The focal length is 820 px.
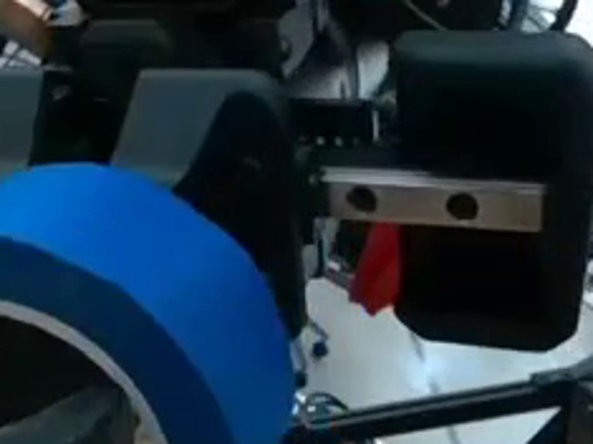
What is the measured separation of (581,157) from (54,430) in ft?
0.352

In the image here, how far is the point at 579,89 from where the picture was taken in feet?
0.481

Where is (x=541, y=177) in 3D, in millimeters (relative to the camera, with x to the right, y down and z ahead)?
(46, -8, 155)

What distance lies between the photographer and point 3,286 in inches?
4.05

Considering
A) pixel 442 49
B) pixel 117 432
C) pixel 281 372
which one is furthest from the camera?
pixel 442 49

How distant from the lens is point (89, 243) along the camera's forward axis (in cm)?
10.3

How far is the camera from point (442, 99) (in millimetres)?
157

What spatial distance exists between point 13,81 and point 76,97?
16mm

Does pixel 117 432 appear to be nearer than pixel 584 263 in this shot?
Yes

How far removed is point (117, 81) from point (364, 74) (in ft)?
0.264

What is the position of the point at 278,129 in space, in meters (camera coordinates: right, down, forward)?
(-0.004, -0.017, 0.157)

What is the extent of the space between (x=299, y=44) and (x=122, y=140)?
0.062 metres

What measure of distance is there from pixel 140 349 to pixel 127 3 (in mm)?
122

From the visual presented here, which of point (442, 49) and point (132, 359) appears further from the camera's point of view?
point (442, 49)

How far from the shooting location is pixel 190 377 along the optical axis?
0.100 metres

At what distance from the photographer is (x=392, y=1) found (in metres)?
0.234

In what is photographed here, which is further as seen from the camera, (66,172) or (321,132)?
(321,132)

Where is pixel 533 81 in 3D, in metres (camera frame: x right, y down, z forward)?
(0.042, -0.025, 0.149)

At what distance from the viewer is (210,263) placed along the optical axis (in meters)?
0.111

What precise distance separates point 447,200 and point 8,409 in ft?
0.297

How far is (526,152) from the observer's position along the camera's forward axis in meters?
0.155

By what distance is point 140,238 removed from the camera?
107 millimetres

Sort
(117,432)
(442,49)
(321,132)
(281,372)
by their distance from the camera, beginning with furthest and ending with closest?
(321,132) → (442,49) → (281,372) → (117,432)
